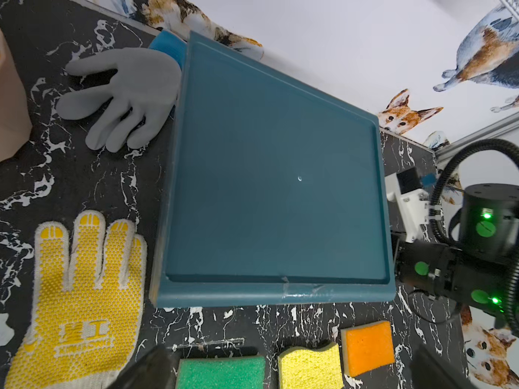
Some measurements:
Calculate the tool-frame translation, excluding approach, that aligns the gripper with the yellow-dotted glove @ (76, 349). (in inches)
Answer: Left 9.1in, down 5.9in
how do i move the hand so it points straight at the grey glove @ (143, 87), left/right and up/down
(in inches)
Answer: Left 8.3in, up 3.3in
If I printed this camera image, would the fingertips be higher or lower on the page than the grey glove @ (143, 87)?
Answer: Lower
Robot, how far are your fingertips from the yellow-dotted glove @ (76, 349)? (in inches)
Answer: 11.8in
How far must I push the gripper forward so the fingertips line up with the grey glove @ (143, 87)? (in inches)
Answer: 13.1in
